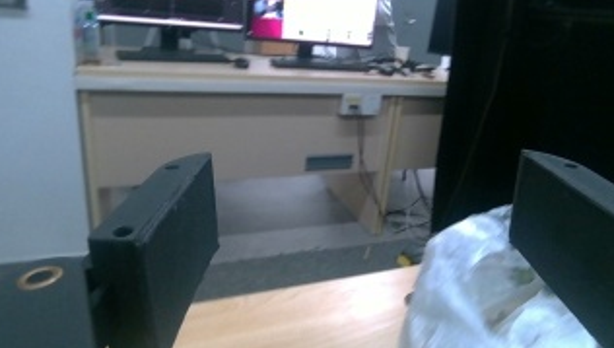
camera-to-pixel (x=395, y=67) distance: 1.9 m.
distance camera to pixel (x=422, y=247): 1.9 m.
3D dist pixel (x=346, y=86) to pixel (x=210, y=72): 0.5 m.
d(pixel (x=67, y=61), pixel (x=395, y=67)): 1.3 m.
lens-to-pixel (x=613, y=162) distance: 1.3 m.
